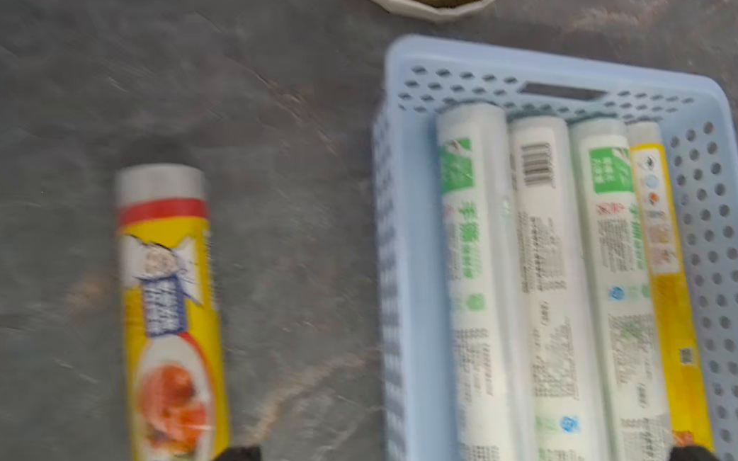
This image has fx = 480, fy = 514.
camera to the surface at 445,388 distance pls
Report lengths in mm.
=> I'd estimate 308 millimetres.
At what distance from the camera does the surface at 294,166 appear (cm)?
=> Close to 31.4 centimetres.
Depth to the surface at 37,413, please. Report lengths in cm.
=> Roughly 27.0 centimetres from the viewpoint.
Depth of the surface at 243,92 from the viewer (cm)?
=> Its depth is about 31.6 centimetres.
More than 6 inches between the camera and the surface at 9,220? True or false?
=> True
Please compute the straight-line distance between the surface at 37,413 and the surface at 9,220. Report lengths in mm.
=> My estimate is 92 millimetres.
